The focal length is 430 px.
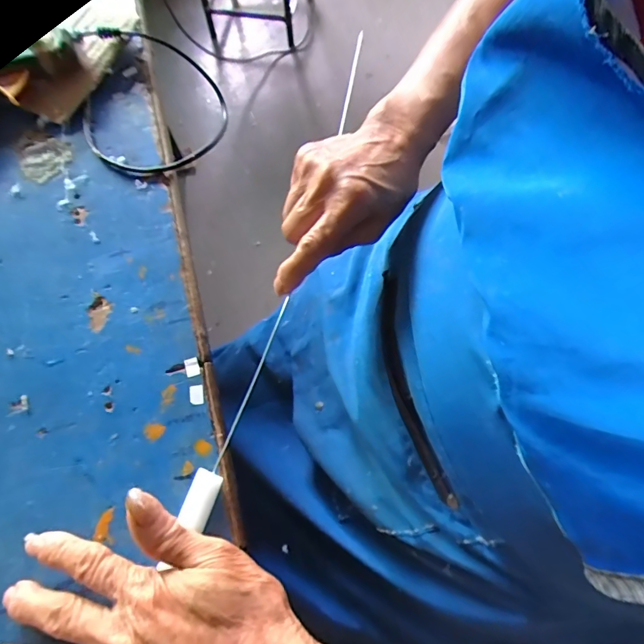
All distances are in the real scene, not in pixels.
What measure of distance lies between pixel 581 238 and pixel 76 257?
315 mm

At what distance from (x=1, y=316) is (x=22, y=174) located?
12.2cm

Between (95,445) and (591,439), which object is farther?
(95,445)

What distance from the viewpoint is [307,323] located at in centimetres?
40.9

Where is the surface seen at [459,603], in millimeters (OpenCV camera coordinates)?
(90, 184, 282)

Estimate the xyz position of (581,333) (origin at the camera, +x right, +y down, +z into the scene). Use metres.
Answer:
(0.084, 0.004, 0.139)

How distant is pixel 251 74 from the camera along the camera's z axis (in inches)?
49.82

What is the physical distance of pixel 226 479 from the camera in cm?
25.6

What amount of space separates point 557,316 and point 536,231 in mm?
34

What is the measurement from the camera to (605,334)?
134mm

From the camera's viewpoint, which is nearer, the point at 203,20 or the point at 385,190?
the point at 385,190

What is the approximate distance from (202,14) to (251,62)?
16.9 cm

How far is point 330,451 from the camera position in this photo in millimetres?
357

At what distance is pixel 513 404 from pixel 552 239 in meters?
0.062

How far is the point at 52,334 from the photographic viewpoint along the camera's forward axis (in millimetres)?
290

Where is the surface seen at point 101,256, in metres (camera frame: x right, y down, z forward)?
(-0.160, -0.047, 0.312)

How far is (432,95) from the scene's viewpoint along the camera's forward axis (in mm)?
295

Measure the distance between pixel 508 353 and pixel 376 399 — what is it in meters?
0.142

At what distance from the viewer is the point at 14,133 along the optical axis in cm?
35.4

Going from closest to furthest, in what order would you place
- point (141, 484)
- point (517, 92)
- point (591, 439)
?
point (591, 439) < point (517, 92) < point (141, 484)

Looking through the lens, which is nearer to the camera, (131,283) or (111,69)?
(131,283)

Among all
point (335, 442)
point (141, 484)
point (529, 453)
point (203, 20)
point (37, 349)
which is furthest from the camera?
point (203, 20)

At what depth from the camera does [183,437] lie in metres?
0.265
